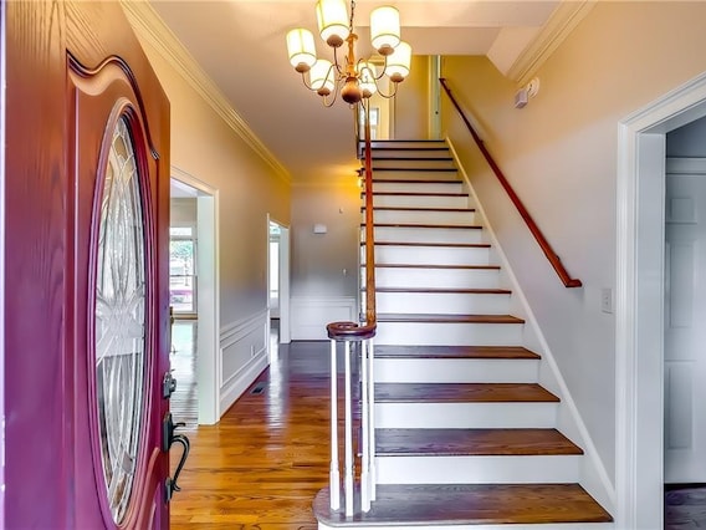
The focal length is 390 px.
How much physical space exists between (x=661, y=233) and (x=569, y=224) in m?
0.51

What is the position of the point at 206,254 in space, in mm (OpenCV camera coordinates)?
(-1215, -88, 3302)

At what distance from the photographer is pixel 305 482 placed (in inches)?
96.2

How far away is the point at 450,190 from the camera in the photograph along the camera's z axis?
4.31m

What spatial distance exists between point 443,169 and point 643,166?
3248 mm

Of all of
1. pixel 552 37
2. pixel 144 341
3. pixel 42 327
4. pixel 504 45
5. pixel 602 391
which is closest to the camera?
pixel 42 327

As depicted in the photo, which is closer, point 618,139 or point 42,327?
point 42,327

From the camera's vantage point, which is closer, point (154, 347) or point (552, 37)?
point (154, 347)

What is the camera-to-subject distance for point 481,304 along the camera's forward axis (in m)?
2.95

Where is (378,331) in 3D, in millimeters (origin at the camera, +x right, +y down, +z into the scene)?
(179, 459, 2670)

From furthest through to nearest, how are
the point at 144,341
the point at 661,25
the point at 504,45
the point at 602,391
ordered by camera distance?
the point at 504,45
the point at 602,391
the point at 661,25
the point at 144,341

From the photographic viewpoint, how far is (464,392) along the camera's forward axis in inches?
90.0

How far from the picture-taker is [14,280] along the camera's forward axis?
18.3 inches

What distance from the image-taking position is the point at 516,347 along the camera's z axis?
8.66 feet

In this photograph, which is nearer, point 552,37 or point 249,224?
point 552,37

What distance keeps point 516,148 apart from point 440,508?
2.40 meters

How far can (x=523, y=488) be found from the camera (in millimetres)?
1920

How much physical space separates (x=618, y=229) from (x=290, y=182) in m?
5.45

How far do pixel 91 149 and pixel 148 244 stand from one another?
1.36 ft

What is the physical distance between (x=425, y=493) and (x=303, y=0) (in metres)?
2.57

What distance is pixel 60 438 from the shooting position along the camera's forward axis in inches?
23.2

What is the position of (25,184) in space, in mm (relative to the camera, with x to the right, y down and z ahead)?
(-392, -96, 484)

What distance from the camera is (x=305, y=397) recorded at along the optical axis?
13.1ft
